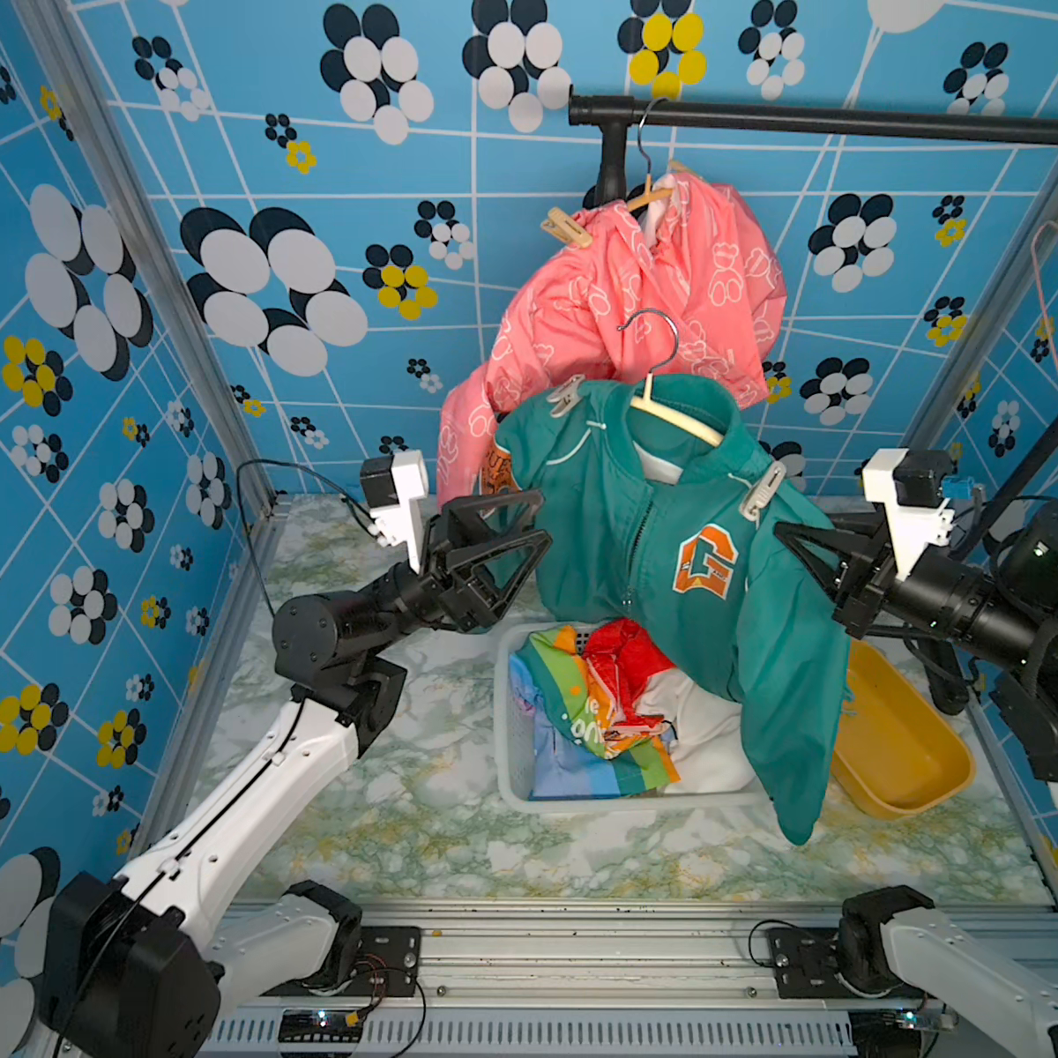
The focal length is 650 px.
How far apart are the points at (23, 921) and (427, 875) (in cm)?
43.3
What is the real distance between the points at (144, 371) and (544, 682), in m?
0.70
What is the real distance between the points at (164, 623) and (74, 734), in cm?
21.6
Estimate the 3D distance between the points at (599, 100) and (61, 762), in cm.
90.2
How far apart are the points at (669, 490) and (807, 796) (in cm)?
34.0
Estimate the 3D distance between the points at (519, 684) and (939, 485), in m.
0.58
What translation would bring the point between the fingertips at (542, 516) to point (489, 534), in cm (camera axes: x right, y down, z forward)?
-4.6, 1.3, 4.9
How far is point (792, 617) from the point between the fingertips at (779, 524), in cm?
8.9
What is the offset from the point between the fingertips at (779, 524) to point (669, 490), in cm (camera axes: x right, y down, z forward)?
-8.2, -3.5, 6.0
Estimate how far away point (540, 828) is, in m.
0.85
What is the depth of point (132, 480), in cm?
87.0
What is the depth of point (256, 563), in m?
1.17
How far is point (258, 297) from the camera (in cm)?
96.4
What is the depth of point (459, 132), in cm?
80.7
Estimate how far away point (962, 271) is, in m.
0.93
